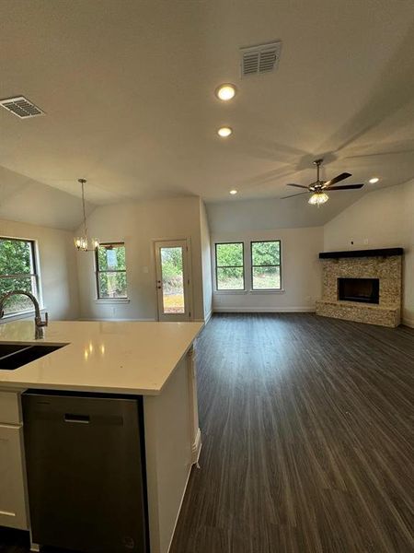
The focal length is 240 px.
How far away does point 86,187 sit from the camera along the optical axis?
465 centimetres

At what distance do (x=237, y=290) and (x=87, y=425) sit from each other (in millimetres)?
6096

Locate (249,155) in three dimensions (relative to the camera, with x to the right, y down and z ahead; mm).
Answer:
(618, -1747, 3506)

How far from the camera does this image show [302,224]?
655 cm

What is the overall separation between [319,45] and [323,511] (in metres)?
3.03

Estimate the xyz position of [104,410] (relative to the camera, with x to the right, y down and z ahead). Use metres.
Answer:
(-0.45, 0.59, 1.07)

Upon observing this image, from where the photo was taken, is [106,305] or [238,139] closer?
[238,139]

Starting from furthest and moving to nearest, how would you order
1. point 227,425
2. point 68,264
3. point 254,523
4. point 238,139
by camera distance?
point 68,264, point 238,139, point 227,425, point 254,523

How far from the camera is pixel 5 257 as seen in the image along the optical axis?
4.55 metres

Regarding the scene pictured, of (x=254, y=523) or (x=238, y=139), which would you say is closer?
(x=254, y=523)

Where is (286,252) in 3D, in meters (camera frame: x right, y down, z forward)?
(2.21, -0.68, 6.75)

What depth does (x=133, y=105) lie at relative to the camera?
228cm

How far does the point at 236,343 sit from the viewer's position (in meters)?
4.41

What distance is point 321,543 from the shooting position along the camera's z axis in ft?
4.16

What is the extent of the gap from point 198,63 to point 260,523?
306cm

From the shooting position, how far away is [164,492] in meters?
1.18

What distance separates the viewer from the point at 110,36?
5.23 feet

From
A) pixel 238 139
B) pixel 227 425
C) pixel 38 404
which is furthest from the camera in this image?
pixel 238 139

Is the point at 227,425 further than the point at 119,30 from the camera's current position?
Yes

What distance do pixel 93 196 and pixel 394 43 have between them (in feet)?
17.0

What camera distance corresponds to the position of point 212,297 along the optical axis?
710cm

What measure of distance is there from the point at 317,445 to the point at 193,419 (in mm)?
1035

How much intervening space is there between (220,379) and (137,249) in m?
3.85
